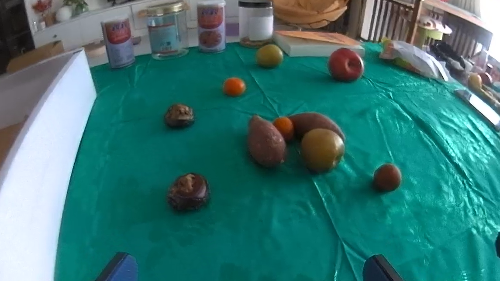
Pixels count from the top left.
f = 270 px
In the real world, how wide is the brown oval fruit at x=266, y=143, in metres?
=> ~0.041 m
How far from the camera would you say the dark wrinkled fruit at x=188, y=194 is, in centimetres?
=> ~25.1 cm
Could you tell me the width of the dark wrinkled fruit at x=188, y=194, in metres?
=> ~0.040 m
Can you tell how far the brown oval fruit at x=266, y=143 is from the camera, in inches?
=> ~11.2 in
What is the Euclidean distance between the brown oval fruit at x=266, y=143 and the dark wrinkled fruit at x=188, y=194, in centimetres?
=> ~9.8 cm
